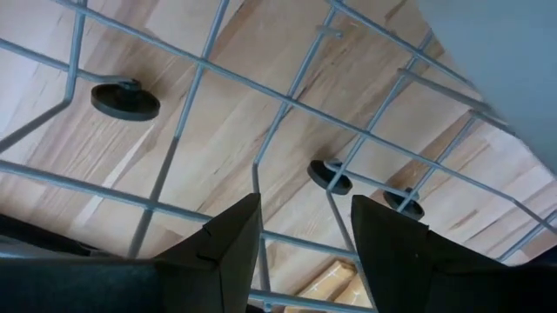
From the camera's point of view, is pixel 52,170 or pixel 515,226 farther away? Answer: Pixel 515,226
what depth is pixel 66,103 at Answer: 21.8 centimeters
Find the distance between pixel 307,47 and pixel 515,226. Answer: 38.1 centimeters
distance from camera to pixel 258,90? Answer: 23.3 centimeters
